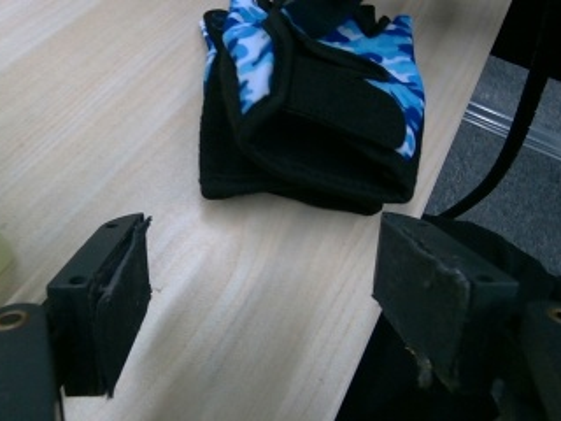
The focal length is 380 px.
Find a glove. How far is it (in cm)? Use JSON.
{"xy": [311, 125], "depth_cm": 13.4}
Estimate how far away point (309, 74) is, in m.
0.133
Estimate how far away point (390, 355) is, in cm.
22.4
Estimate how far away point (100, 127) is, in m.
0.161
